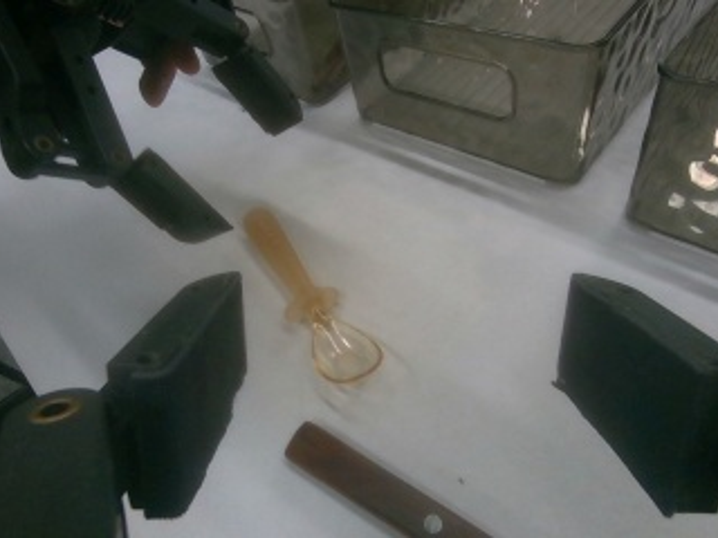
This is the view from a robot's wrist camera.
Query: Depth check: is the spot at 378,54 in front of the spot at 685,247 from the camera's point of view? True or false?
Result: False.
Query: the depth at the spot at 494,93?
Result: Roughly 24.5 centimetres.
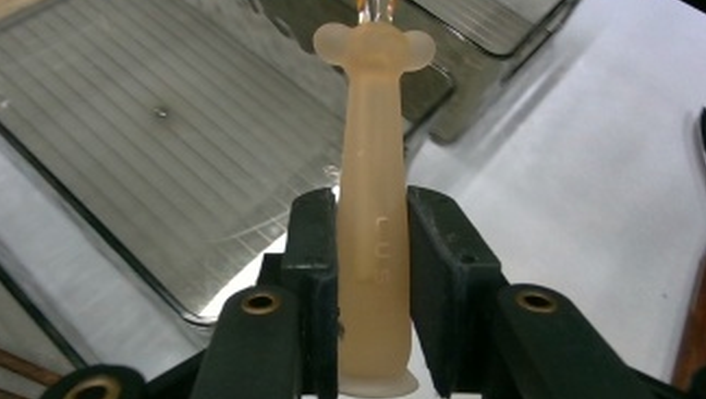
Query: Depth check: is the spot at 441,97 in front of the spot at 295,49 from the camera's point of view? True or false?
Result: True.
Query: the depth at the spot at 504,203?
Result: Roughly 28.1 centimetres.
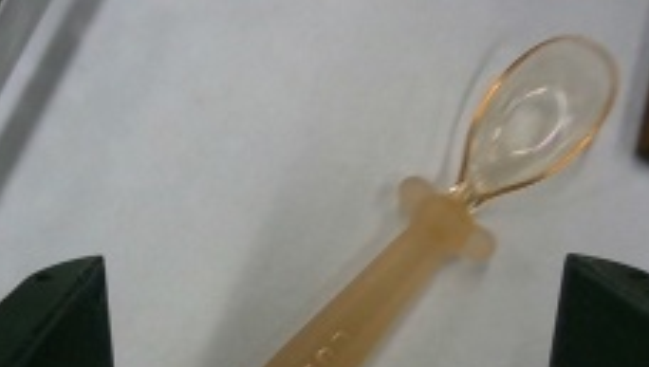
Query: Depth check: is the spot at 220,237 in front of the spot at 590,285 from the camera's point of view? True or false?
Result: False.
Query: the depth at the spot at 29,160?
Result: Roughly 15.6 centimetres.
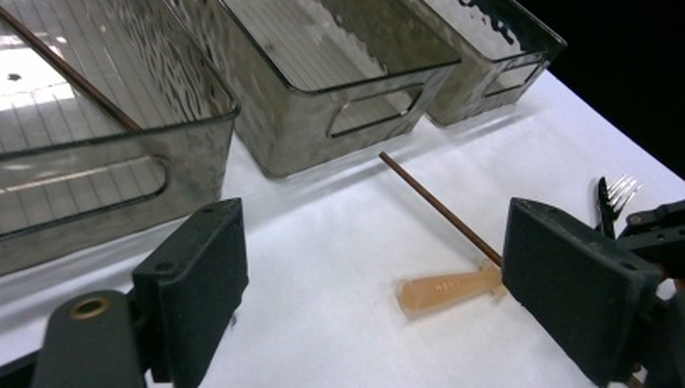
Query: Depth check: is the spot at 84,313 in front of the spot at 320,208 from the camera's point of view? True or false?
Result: True.
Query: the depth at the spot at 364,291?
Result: Roughly 22.1 centimetres.
